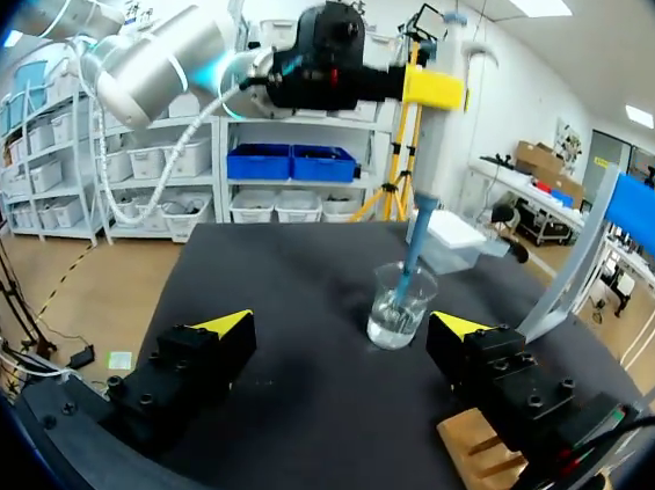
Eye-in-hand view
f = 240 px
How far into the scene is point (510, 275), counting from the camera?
39.4 cm
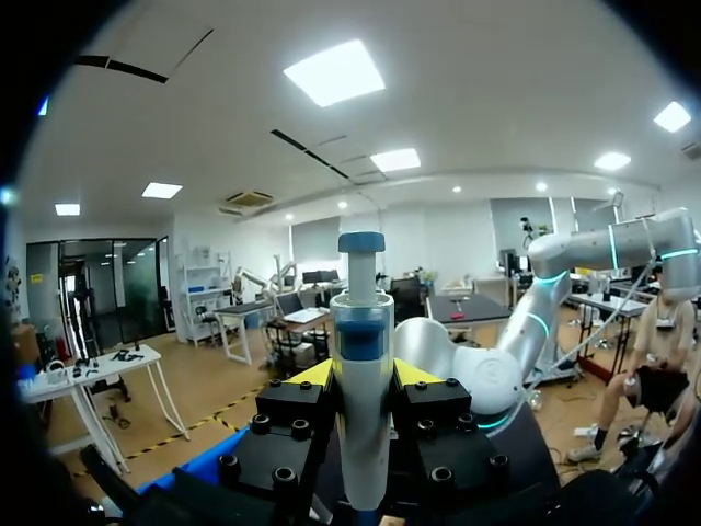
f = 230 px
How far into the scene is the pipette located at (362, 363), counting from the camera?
9.4 cm
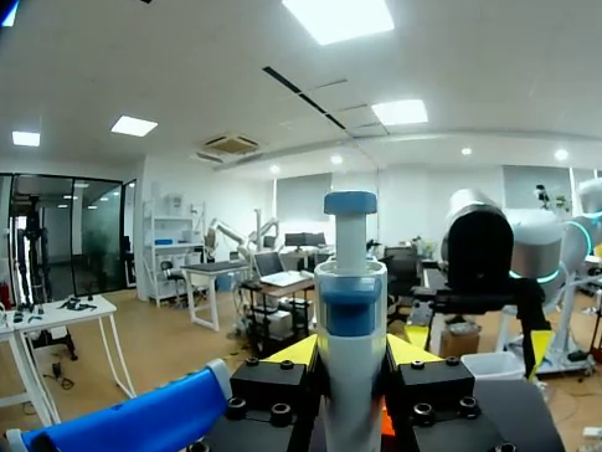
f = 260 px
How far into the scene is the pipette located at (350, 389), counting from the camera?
8.4 cm
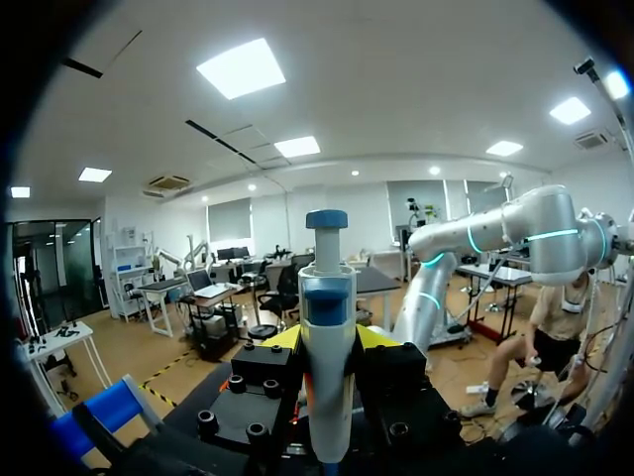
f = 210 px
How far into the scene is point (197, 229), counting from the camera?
542.6 cm
